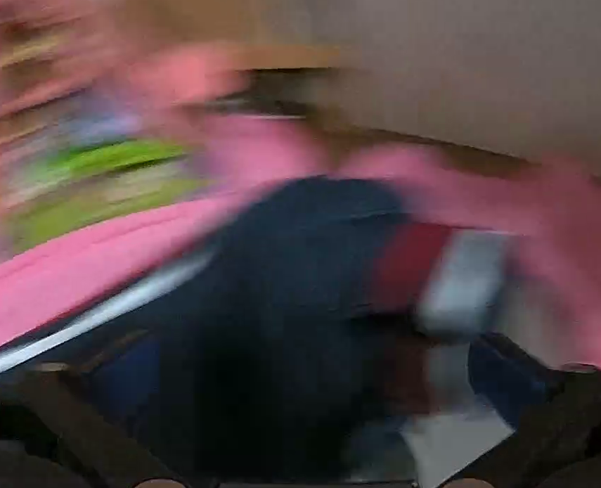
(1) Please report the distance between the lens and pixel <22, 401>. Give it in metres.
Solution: 0.078 metres
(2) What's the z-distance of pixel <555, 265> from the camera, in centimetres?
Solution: 22.1 centimetres
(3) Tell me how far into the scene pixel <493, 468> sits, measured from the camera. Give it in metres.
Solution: 0.063 metres
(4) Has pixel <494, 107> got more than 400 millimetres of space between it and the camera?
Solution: nope
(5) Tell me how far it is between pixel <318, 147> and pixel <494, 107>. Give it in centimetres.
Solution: 12.4 centimetres
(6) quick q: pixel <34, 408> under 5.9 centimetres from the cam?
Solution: nope
